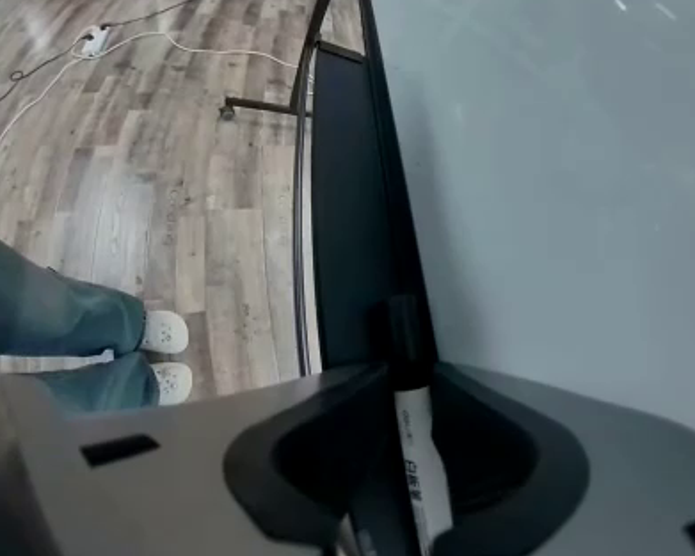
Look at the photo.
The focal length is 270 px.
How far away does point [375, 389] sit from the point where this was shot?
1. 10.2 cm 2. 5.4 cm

1

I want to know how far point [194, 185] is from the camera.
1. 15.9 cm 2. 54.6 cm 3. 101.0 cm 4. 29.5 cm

3

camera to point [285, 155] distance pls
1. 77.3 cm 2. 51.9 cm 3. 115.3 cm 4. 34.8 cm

3

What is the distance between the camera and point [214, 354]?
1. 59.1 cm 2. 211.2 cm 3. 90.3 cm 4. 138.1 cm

3

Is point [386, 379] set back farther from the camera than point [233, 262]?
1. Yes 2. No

2

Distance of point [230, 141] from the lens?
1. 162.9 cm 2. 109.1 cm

2

